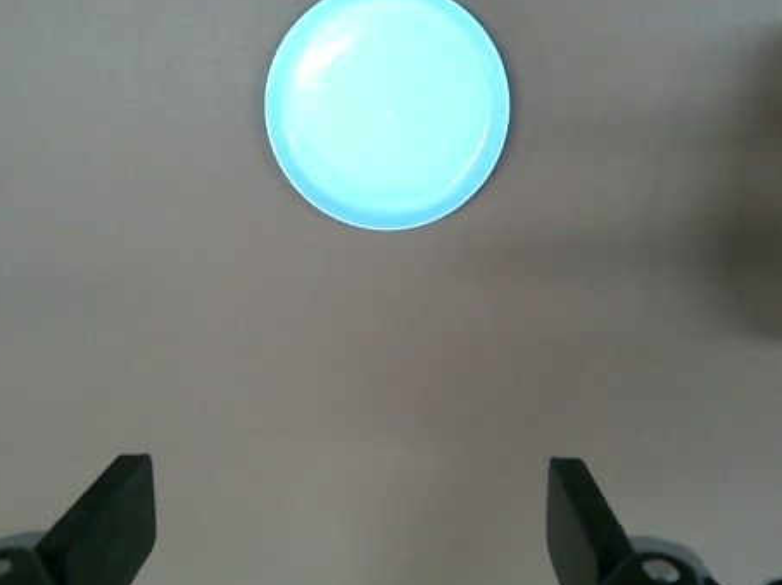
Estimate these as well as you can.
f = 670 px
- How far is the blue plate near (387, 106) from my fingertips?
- My estimate: 38.8cm.
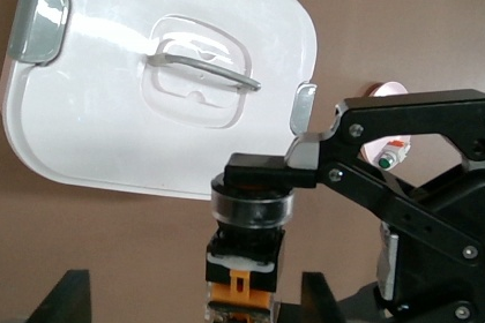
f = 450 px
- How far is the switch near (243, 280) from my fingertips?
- My estimate: 4.9cm.
